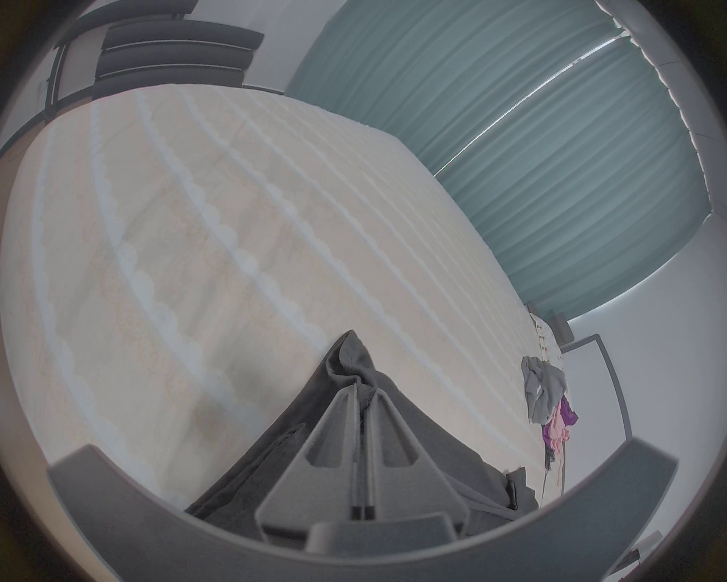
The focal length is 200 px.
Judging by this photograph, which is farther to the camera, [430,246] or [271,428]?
[430,246]

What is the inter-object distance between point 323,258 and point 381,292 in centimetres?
7.9

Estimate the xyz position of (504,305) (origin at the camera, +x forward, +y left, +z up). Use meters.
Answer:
(0.644, -0.532, -0.054)

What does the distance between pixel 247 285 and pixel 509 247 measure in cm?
170.8

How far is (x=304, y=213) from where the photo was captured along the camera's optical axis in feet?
0.701

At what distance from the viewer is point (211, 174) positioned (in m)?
0.154

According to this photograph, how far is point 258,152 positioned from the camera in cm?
21.2

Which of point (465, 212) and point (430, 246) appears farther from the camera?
point (465, 212)

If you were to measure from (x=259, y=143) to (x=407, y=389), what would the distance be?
1.221ft

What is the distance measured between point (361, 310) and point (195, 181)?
214 millimetres

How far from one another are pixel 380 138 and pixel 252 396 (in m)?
0.936

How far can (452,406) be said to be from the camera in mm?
222

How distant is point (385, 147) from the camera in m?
0.641

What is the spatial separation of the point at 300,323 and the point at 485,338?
1.302 feet

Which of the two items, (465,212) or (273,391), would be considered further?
(465,212)

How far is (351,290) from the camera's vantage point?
0.207 m

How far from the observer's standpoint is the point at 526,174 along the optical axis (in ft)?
3.191

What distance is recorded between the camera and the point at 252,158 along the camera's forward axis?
200mm

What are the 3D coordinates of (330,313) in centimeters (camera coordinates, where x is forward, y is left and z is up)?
(17.8, 3.0, -2.0)

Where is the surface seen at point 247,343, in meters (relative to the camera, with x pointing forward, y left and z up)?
(0.123, 0.081, -0.037)

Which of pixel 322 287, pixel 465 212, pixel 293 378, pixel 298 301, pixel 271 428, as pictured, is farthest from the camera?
pixel 465 212

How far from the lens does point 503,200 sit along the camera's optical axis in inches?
44.97

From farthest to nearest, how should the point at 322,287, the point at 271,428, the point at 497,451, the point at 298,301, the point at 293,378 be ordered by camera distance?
the point at 497,451, the point at 322,287, the point at 298,301, the point at 293,378, the point at 271,428
